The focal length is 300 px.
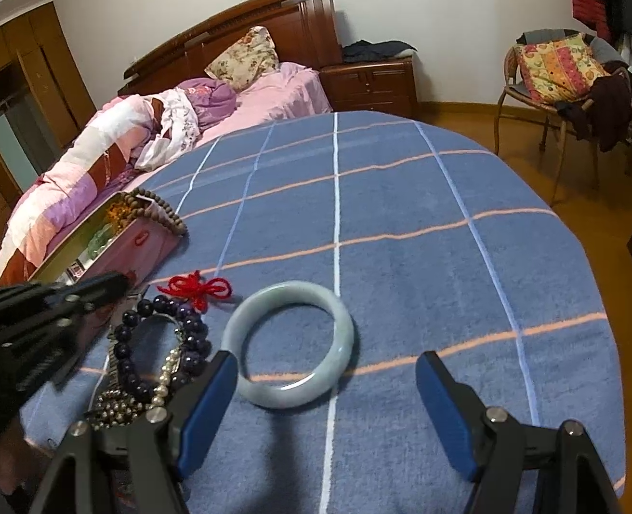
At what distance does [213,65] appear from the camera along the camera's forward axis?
1.557m

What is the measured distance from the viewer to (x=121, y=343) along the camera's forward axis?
0.168m

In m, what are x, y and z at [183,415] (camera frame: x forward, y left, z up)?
(0.068, 0.038, -0.044)

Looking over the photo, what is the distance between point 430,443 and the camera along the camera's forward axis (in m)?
0.095

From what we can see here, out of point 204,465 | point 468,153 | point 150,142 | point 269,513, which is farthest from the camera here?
point 150,142

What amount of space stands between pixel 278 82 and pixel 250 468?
1673 mm

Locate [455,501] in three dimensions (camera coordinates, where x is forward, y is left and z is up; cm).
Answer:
(7.3, -5.3, -9.1)

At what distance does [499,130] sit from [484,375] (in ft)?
6.249

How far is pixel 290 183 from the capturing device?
0.274 m

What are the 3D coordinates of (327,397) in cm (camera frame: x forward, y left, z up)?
(12.8, -0.5, -6.6)

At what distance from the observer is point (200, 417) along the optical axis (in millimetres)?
72

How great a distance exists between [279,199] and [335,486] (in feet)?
0.735

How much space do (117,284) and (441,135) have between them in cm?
30.7

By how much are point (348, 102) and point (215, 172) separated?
1.490m

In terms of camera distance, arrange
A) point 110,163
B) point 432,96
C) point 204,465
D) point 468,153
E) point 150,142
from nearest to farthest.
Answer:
point 204,465, point 468,153, point 110,163, point 150,142, point 432,96

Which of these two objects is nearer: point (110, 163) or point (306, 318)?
point (306, 318)

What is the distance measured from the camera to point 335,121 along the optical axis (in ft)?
1.145

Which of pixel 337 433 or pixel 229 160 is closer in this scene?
pixel 337 433

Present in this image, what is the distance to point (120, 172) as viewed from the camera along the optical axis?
3.060 feet

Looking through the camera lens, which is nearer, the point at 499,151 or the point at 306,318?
the point at 306,318

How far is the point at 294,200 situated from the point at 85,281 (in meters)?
0.178

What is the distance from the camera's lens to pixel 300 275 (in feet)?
0.626

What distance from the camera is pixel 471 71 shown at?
148.0 cm
